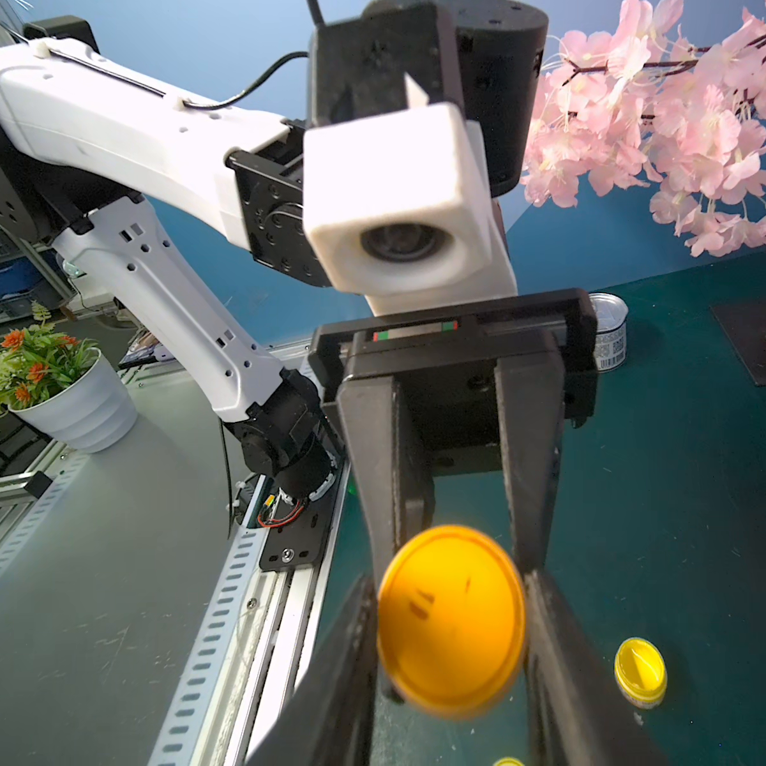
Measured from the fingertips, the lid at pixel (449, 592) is 0.9 cm away.
